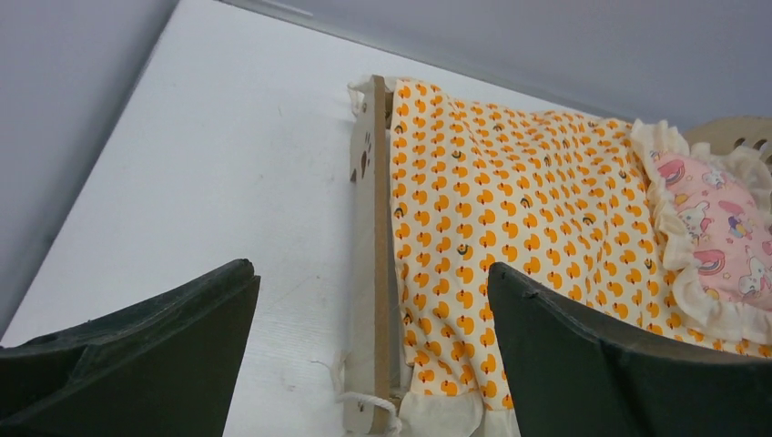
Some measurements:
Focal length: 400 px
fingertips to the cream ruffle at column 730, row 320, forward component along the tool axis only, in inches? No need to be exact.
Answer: 3
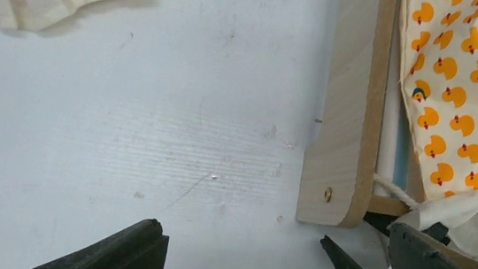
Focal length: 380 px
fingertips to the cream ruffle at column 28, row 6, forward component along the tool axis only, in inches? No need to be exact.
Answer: 10
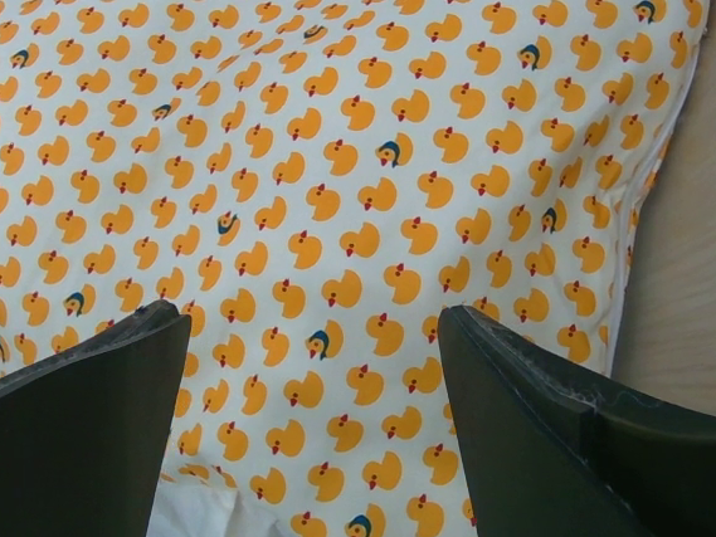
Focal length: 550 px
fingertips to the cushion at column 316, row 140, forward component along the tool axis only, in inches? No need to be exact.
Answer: 4
